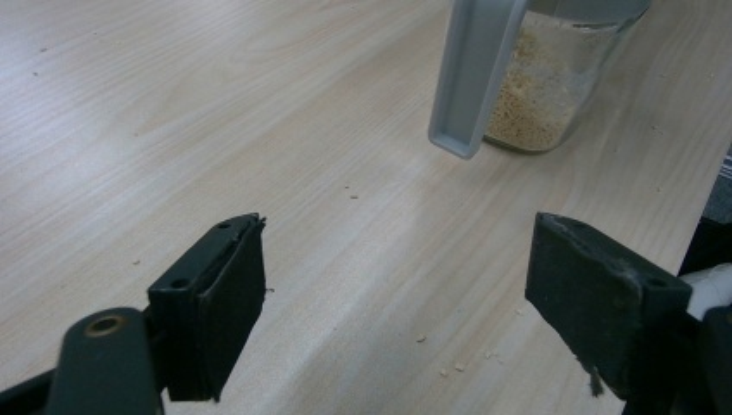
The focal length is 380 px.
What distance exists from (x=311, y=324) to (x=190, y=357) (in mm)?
78

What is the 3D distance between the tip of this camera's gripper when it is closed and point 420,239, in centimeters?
5.0

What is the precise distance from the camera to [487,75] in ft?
0.434

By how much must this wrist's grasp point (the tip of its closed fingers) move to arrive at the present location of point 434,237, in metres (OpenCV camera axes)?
(0.020, 0.005, 0.048)

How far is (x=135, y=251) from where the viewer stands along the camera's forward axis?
0.159m

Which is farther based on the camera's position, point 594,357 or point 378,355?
point 378,355

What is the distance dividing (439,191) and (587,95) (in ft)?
0.257

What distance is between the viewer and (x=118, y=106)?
0.700ft

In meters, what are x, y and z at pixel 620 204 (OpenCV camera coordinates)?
(0.117, -0.001, 0.171)

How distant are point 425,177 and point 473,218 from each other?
3.1 centimetres

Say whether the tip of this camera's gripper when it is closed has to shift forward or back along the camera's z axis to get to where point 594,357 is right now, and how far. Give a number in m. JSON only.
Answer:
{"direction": "back", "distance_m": 0.039}

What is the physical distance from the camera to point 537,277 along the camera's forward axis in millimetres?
94

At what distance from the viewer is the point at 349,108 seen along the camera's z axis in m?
0.211

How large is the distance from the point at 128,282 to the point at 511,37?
0.169 meters

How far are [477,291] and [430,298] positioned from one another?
1.9cm

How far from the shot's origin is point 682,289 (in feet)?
0.204

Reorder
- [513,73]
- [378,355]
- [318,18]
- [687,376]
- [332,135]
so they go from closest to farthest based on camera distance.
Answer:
[687,376] < [378,355] < [513,73] < [332,135] < [318,18]

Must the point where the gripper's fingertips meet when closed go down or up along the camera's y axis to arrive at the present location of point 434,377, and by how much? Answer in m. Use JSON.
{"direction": "down", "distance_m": 0.051}

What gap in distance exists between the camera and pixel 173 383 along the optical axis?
0.067 m

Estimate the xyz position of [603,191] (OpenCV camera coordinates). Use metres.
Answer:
(0.112, -0.008, 0.175)

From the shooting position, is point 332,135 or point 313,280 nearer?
point 313,280

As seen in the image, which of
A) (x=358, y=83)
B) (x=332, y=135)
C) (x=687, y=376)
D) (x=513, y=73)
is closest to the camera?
(x=687, y=376)

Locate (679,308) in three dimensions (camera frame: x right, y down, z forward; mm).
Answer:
(53, 17, 63)

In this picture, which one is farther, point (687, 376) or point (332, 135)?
point (332, 135)

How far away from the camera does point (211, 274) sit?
0.070m

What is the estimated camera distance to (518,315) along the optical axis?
5.57 inches

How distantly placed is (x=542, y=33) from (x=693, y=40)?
19.5 cm
